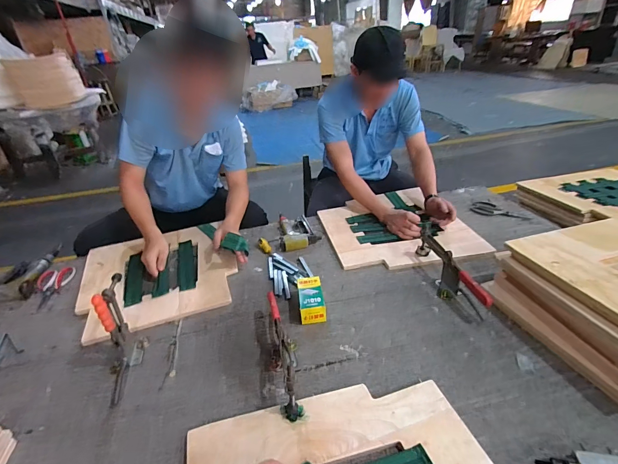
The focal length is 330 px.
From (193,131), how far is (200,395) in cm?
89.2

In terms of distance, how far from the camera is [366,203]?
1.22 meters

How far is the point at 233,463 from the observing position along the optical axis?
0.55m

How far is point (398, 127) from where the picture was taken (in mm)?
1393

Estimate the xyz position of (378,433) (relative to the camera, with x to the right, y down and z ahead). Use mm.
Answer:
(122, 351, 571)

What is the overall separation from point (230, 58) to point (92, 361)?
39.83 inches

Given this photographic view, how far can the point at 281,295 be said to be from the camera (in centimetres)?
91.4

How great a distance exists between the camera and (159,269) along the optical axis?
1004 millimetres

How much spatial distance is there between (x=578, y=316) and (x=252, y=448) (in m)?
0.66

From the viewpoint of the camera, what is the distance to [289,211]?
290.1 cm

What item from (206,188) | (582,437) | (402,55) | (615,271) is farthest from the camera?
(206,188)

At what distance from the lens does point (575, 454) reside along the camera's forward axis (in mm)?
506

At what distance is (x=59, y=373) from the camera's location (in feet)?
2.45

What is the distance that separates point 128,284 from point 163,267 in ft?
0.37

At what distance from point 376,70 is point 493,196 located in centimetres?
68.4

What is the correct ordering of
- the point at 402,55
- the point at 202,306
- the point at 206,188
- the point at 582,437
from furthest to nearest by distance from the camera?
the point at 206,188, the point at 402,55, the point at 202,306, the point at 582,437

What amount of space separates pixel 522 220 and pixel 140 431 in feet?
4.04

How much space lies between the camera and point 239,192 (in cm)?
122.7

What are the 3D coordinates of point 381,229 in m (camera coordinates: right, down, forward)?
(0.257, -0.007, 1.162)

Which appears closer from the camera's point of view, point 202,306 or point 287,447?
point 287,447

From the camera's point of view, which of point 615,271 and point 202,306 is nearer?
point 615,271

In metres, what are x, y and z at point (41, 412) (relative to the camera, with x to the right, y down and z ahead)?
(-0.547, 0.370, 0.672)
